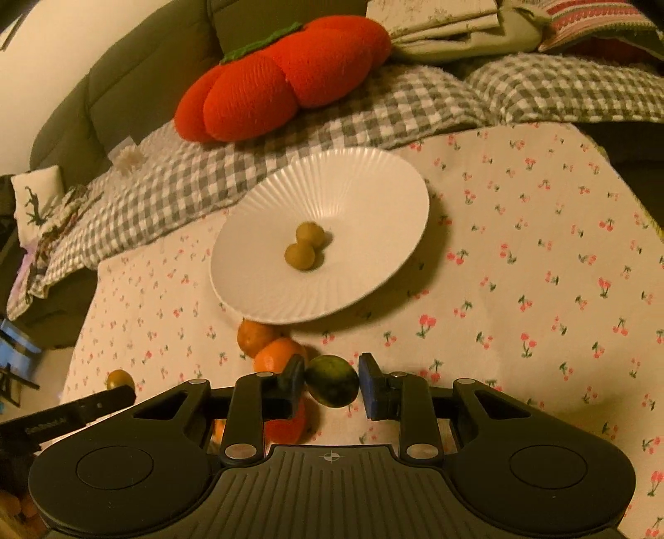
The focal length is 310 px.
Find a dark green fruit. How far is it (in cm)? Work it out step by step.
Location: (332, 382)
Endpoints: (332, 355), (332, 408)
Apparent span = 408 − 355 = 53 px
Physical span ≈ 2.4 cm
Depth = focal length × physical span / apparent span = 310 × 2.4 / 53 = 14.0 cm
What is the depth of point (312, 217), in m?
0.323
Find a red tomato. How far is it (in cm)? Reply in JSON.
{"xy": [291, 427], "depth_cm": 19.0}
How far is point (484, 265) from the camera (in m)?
0.227
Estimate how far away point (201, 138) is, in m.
0.393
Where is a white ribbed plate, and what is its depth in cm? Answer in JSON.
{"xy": [365, 195], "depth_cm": 29.8}
